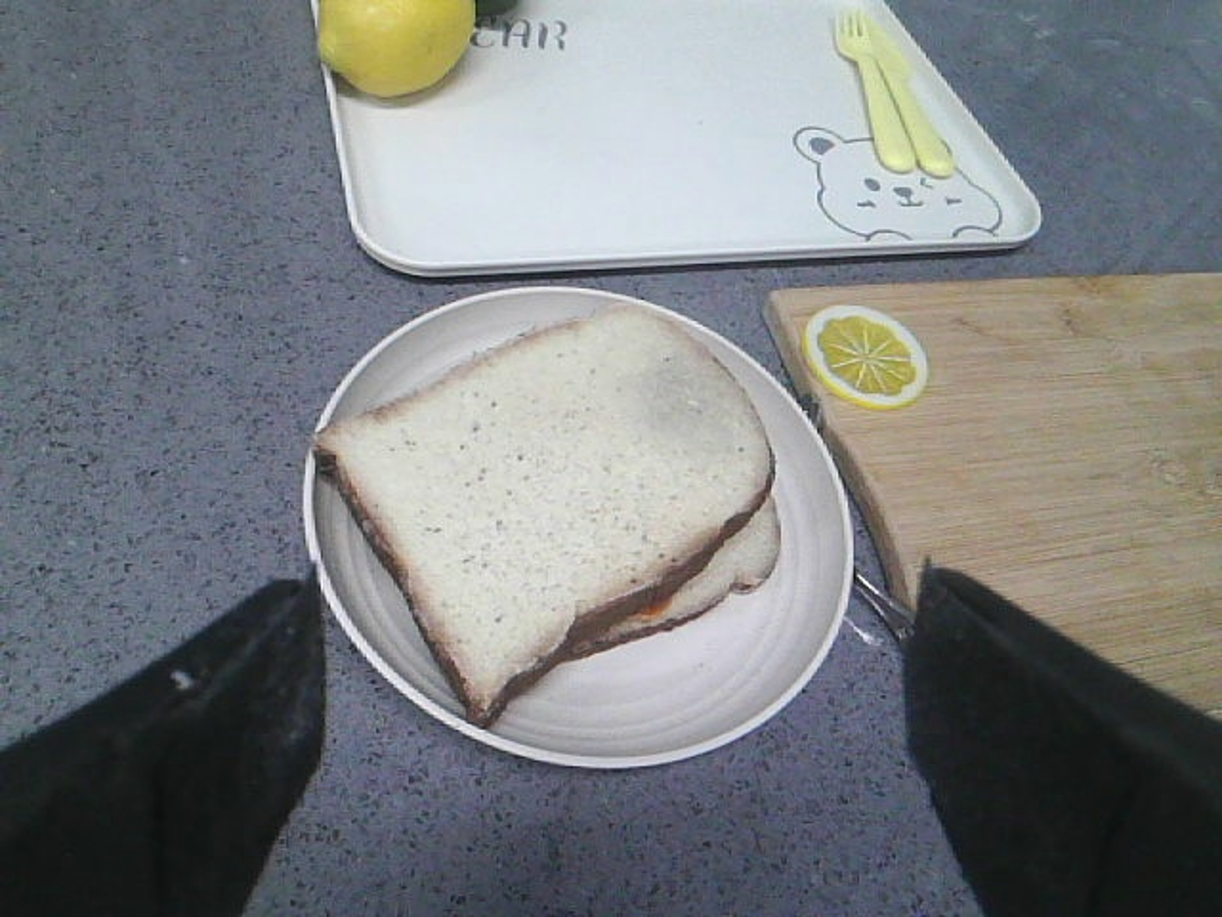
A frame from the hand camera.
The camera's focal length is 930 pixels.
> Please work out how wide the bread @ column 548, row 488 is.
Roughly 14.0 centimeters.
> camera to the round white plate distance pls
Roughly 32.2 centimeters.
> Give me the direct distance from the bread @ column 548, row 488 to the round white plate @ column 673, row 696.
Roughly 8.4 centimeters.
